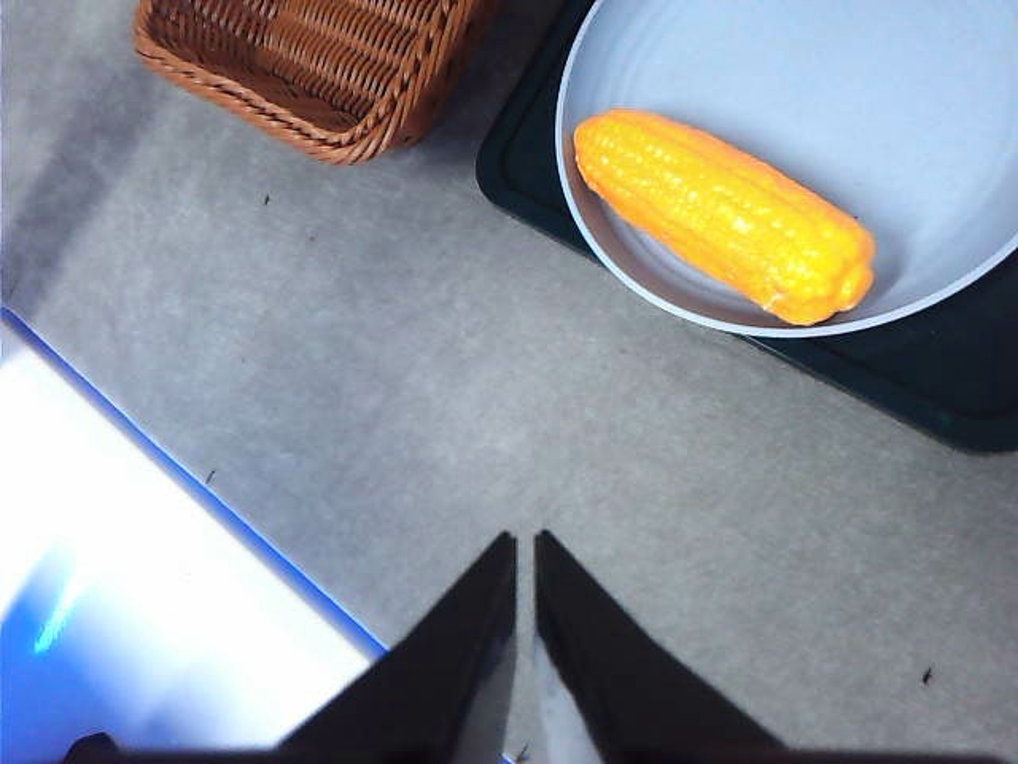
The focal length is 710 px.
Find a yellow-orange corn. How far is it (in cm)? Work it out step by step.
Location: (726, 214)
Edge pixels: (583, 123), (862, 297)
Size in the image = √((862 - 583)² + (297 - 123)²) = 329 px
Physical size ≈ 13.4 cm
Depth = focal length · physical size / size in the image = 710 · 13.4 / 329 = 28.9 cm
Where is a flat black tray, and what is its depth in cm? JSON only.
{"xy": [955, 373], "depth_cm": 26.8}
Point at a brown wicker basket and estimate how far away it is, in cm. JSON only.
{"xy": [310, 56], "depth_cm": 41.1}
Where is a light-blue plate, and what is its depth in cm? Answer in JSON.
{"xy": [893, 96], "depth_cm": 29.1}
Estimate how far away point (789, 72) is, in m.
0.310
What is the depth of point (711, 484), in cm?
29.7
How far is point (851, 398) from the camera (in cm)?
28.3
